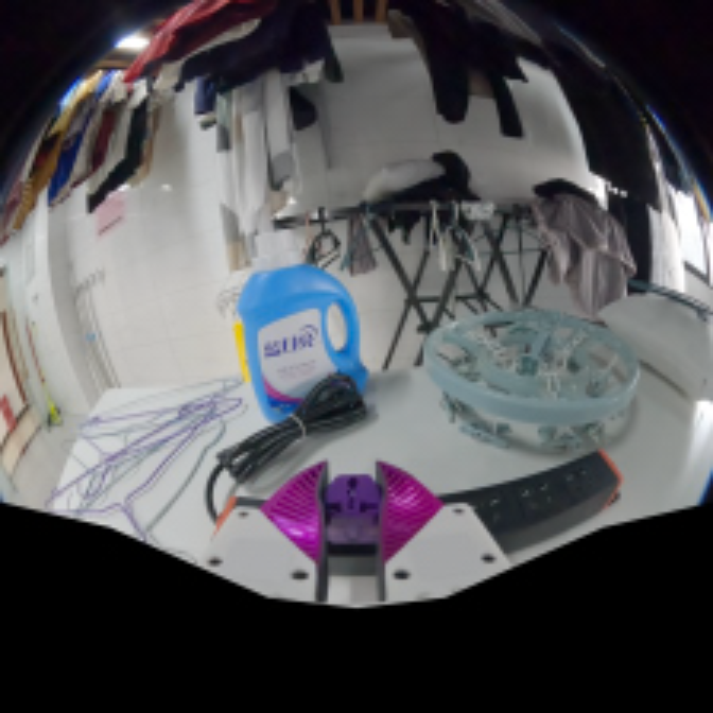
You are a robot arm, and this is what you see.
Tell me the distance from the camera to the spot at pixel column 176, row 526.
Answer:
roughly 0.185 m
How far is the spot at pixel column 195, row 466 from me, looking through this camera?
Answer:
roughly 0.269 m
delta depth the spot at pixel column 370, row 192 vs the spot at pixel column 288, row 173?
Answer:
roughly 0.431 m
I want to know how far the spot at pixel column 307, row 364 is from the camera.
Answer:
roughly 0.332 m
